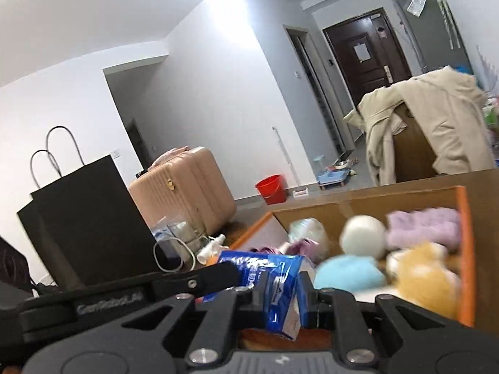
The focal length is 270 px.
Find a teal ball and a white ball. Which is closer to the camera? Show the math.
Teal ball: at (349, 272), depth ≈ 29.8 cm
White ball: at (363, 234), depth ≈ 33.0 cm
Depths: 29.8 < 33.0
Closer to the camera: teal ball
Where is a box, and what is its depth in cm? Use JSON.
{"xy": [466, 243], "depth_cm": 19.8}
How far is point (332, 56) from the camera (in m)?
3.928
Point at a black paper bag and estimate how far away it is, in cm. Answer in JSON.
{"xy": [85, 222], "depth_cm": 42.3}
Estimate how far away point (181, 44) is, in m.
2.694
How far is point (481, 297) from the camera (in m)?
0.210
